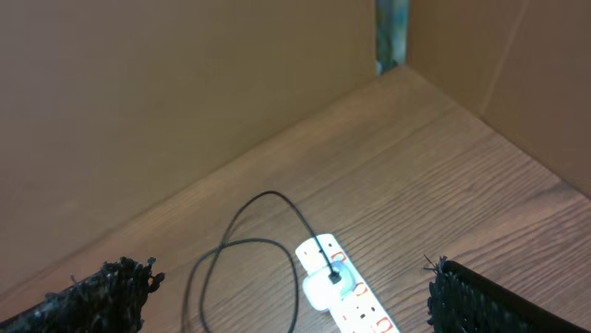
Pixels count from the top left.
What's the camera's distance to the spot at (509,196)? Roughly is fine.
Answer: 46 cm
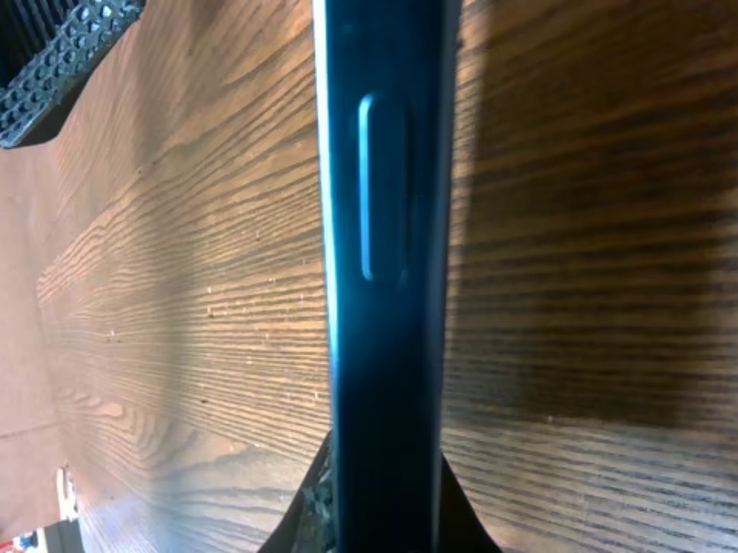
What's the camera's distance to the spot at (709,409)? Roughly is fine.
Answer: 9 cm
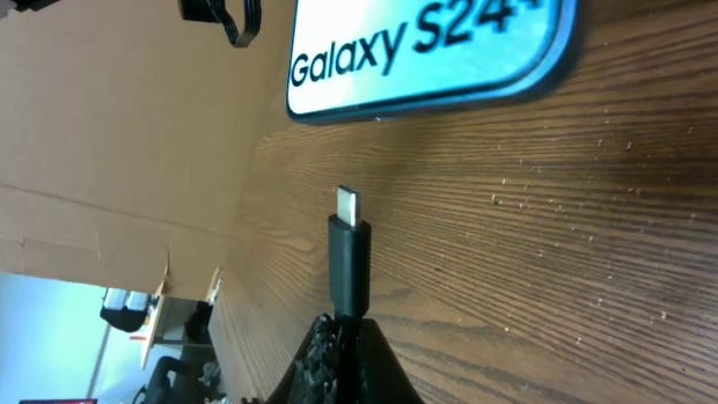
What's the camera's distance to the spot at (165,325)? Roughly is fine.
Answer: 310 cm
